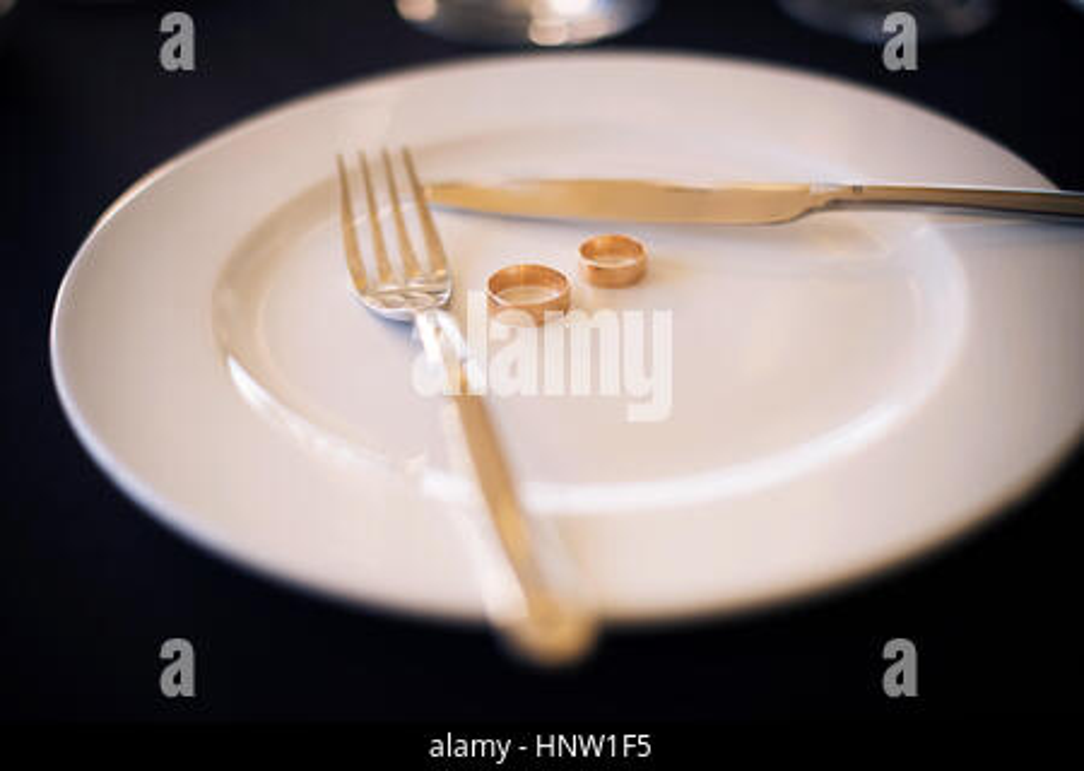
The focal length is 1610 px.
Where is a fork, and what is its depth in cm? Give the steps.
Pixel: (519, 536)
Edges: (360, 155), (567, 661)
Size in pixels = sqrt((567 - 360)^2 + (661 - 155)^2) = 547 px
True size: about 11.9 cm
Distance = focal length * true size / size in pixels = 1610 * 11.9 / 547 = 35.0 cm
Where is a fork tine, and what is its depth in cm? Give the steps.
Pixel: (350, 230)
Edges: (338, 155), (360, 290)
Size in pixels = sqrt((360 - 338)^2 + (290 - 155)^2) = 137 px
True size: about 3.8 cm
Distance = focal length * true size / size in pixels = 1610 * 3.8 / 137 = 44.7 cm
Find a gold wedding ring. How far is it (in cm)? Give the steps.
Pixel: (528, 292)
Edges: (487, 295), (567, 292)
Size in pixels = sqrt((567 - 487)^2 + (295 - 292)^2) = 80 px
True size: about 2.2 cm
Distance = focal length * true size / size in pixels = 1610 * 2.2 / 80 = 44.3 cm
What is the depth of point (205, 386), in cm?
39.7
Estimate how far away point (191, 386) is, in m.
0.397
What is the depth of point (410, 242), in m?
0.462
